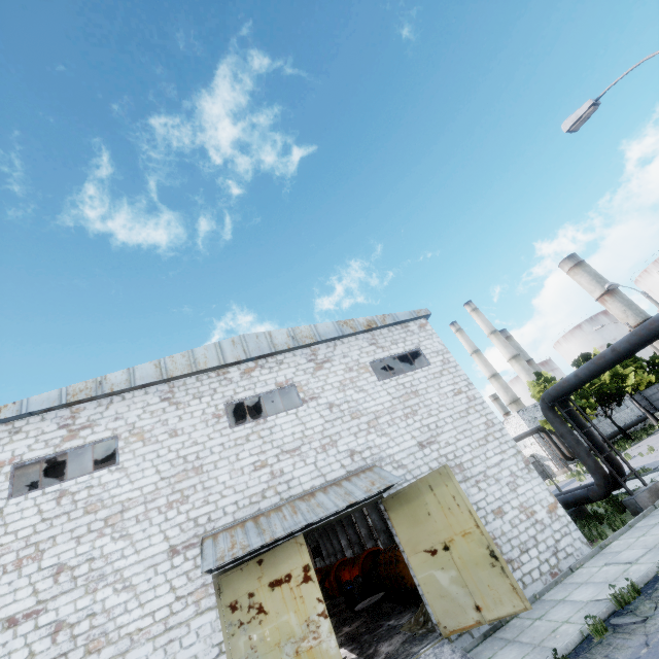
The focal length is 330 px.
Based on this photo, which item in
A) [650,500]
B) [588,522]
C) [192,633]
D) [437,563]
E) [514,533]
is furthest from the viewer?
[588,522]

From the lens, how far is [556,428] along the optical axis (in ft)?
49.3

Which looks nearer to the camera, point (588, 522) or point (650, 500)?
point (650, 500)

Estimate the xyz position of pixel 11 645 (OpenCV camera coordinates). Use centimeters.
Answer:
(-769, 764, 798)

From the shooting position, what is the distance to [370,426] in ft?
42.8

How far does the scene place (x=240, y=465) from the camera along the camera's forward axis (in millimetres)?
11336

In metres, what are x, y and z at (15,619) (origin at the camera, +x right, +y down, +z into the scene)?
(-7.85, 7.26, 8.25)

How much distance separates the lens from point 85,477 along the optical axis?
10.4 m

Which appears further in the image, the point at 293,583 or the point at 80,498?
the point at 80,498

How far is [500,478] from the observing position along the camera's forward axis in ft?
41.6

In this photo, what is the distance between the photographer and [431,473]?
34.9ft

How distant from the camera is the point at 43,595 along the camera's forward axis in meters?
8.59

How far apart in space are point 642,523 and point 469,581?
24.8ft

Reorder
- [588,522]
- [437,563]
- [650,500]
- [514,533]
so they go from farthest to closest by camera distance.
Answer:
[588,522] → [650,500] → [514,533] → [437,563]

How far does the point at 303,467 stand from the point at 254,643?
15.1 feet

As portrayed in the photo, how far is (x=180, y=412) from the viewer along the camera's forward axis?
1210 cm

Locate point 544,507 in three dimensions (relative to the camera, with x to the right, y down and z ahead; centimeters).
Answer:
(800, 662, 1228)

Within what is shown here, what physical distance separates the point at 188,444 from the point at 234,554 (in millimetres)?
4206

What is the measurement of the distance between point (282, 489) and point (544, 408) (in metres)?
12.5

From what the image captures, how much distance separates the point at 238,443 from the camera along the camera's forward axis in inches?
464

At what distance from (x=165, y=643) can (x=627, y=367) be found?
1942 inches

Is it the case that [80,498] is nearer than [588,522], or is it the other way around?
[80,498]

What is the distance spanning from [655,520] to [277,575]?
42.5 feet
